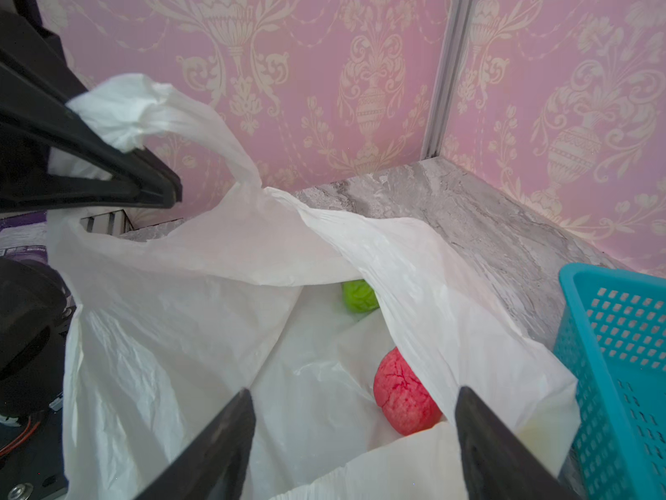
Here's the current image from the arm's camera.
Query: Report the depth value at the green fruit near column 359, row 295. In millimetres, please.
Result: Approximately 342mm.
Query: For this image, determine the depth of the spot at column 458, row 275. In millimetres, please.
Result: Approximately 184mm.
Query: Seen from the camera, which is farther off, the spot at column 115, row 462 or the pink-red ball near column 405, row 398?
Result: The pink-red ball near column 405, row 398.
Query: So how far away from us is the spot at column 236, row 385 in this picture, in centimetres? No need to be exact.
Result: Approximately 29cm.
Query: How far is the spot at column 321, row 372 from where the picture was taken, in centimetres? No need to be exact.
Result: Approximately 31cm.
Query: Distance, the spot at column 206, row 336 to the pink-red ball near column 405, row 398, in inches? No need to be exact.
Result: Approximately 7in.
